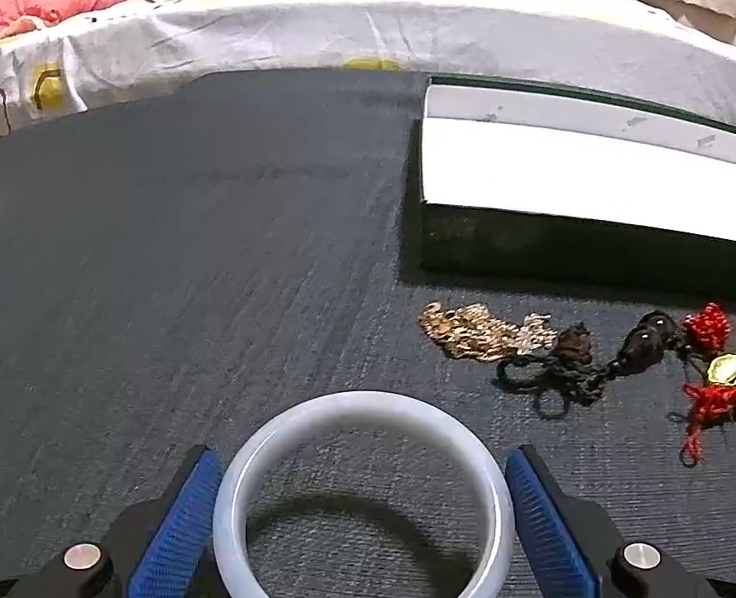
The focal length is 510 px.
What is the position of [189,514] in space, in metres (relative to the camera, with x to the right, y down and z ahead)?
(-0.036, 0.043, 0.092)

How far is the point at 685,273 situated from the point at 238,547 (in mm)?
224

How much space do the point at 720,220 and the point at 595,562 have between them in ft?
1.000

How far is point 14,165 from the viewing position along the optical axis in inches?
14.32

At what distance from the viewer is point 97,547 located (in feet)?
0.225

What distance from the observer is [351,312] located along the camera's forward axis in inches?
8.34

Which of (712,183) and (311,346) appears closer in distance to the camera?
(311,346)

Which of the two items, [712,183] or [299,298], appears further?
[712,183]

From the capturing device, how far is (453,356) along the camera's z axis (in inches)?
7.60

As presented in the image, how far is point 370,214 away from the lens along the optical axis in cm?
27.2

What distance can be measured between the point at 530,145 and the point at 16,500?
0.368 metres

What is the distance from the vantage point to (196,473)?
0.327 feet

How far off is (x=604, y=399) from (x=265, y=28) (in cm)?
63.5

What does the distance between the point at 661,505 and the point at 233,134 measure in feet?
1.177

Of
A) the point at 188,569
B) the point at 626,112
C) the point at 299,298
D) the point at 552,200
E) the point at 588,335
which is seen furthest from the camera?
the point at 626,112

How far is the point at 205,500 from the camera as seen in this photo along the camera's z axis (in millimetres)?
101

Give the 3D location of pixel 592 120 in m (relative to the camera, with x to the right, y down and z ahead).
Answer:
(0.180, -0.146, 0.366)

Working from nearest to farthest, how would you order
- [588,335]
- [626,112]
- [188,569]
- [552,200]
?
[188,569]
[588,335]
[552,200]
[626,112]

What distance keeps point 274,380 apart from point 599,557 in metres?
0.135

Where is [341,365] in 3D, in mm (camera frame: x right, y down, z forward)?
(-10, 25, 189)

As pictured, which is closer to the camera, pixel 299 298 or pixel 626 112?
pixel 299 298

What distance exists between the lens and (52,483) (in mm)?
145

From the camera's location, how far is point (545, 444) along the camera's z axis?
161mm
